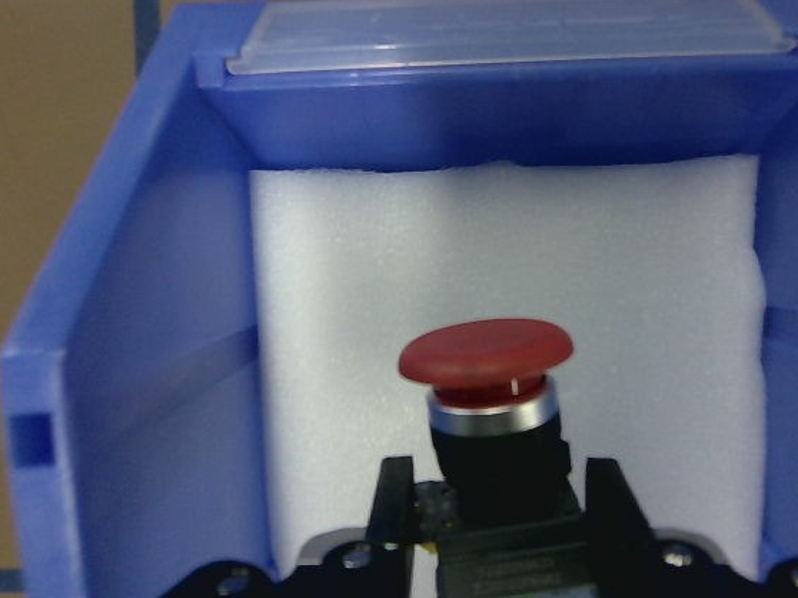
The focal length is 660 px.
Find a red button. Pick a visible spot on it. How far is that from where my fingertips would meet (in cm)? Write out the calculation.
Where the fingertips would meet: at (508, 495), depth ≈ 16.0 cm
Red button: at (492, 361), depth ≈ 14.3 cm
Forward = object depth - fingertip depth = 14.3 - 16.0 = -1.7 cm
Right of the fingertips ≈ -0.5 cm
Down from the fingertips ≈ -3.5 cm
Distance = √(forward² + right² + down²) = √((-1.7)² + (-0.5)² + (-3.5)²) = 3.9 cm
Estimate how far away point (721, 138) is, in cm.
21.6
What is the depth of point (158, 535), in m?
0.154
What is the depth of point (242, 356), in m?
0.211
